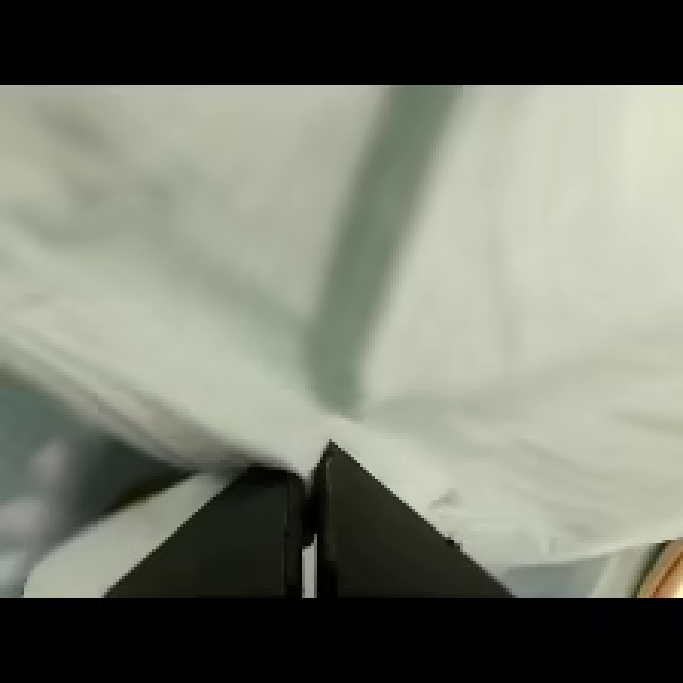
Question: What's the depth of the point at column 654, row 580 in this frame in cm?
Answer: roughly 77.6cm

